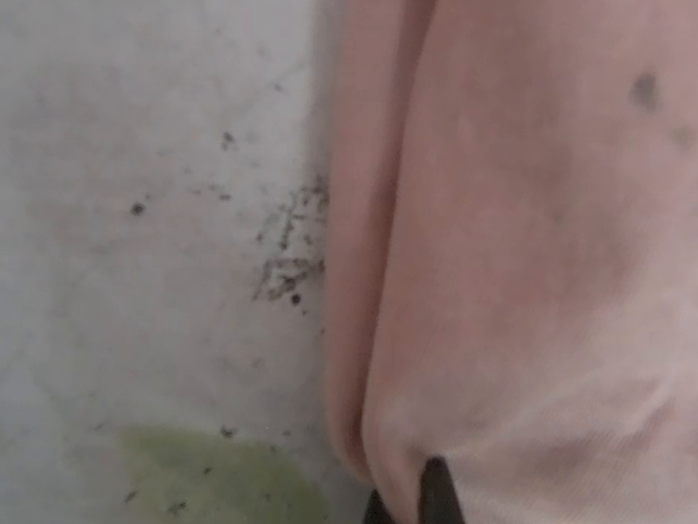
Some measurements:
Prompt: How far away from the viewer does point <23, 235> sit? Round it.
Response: I'd say 0.07 meters.

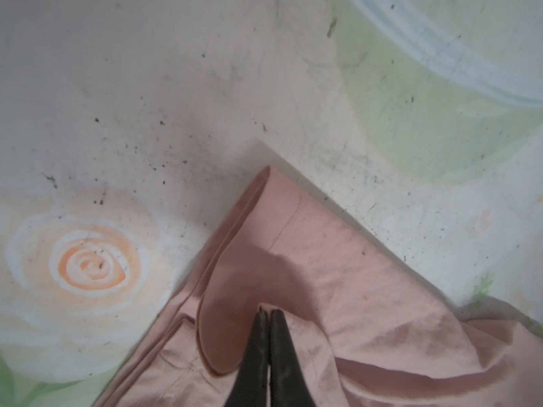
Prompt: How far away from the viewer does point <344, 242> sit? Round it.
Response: I'd say 0.13 meters.

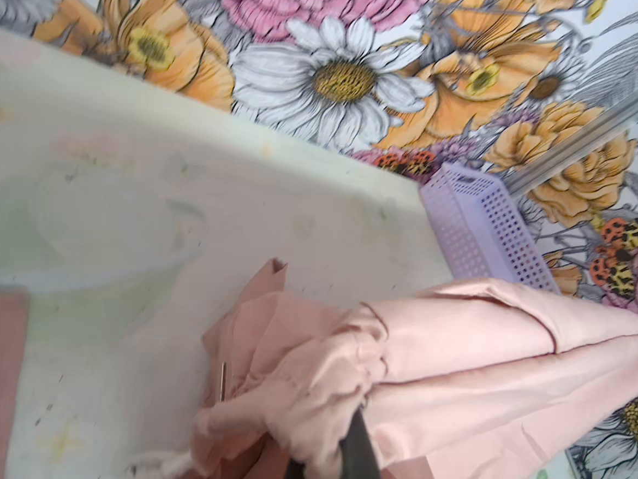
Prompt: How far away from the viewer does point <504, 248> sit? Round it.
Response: I'd say 0.89 meters.

